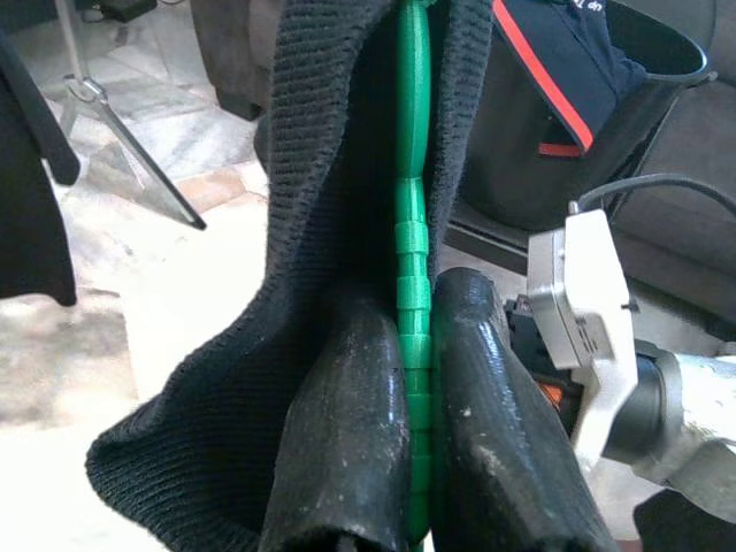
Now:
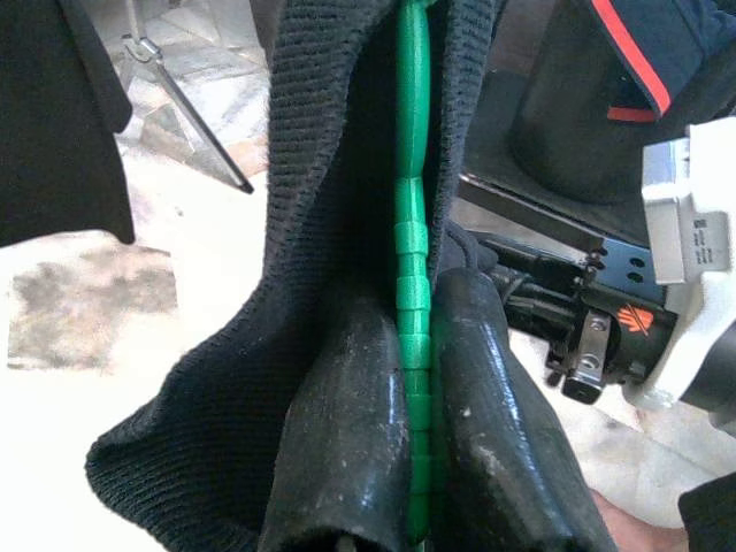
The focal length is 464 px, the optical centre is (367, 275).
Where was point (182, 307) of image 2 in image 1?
[132, 350]
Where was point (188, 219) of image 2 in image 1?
[139, 258]
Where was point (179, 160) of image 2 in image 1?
[128, 198]
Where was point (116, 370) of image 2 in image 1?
[61, 421]
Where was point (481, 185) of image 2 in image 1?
hidden
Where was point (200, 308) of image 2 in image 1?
[152, 350]
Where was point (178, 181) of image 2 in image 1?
[127, 219]
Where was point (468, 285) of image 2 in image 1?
on the gripper
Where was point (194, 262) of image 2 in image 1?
[145, 302]
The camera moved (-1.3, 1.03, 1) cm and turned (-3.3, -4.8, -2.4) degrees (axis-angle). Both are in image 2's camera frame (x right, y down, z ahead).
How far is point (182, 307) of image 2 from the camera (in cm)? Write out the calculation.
Match in image 1: (132, 350)
Lens distortion: small
With the camera's turn undone = (132, 350) rotated by (3.3, 4.8, 2.4) degrees = (178, 312)
Parallax in y = 312 − 307 = 5 px, too small to triangulate
Depth ≈ 90.4 cm
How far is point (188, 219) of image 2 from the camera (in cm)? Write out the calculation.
Match in image 1: (139, 258)
Lens distortion: small
With the camera's turn undone = (139, 258) rotated by (3.3, 4.8, 2.4) degrees = (186, 224)
Parallax in y = 224 − 219 = 5 px, too small to triangulate
Depth ≈ 102.6 cm
